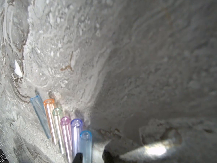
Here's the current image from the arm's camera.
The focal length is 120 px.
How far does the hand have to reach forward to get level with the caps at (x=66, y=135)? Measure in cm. ~2.1 centimeters
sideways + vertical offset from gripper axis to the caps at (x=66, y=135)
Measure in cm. left: 2.7 centimeters, up: 0.3 centimeters
